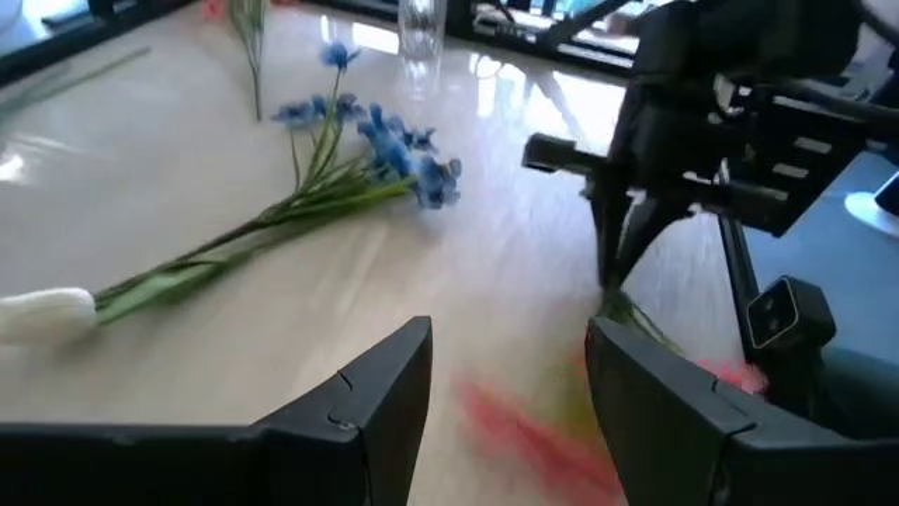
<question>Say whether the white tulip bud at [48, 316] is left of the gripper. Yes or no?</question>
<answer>yes</answer>
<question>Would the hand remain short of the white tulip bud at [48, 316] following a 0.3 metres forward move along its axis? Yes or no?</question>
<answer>no</answer>
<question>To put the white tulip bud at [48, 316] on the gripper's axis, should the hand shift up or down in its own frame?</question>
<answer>down</answer>
